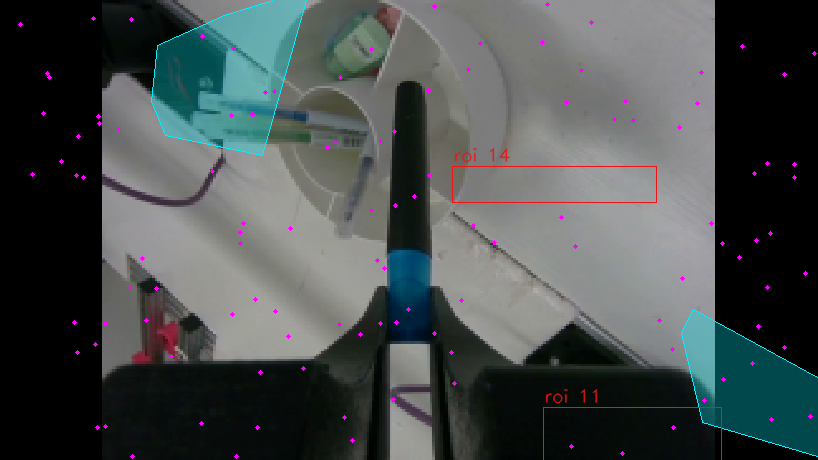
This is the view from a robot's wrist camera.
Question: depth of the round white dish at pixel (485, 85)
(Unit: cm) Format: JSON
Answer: {"result_cm": 21.7}

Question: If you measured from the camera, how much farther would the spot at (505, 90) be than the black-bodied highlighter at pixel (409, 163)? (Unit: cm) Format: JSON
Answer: {"result_cm": 12.4}

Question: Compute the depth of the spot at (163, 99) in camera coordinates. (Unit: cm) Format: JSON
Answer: {"result_cm": 45.6}

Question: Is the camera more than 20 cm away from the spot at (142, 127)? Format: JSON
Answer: {"result": true}

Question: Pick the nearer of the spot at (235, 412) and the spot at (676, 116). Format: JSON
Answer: {"result": "spot at (235, 412)"}

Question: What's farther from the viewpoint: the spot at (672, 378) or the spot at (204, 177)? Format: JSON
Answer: {"result": "spot at (204, 177)"}

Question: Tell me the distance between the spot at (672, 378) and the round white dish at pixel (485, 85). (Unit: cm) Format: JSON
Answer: {"result_cm": 21.0}

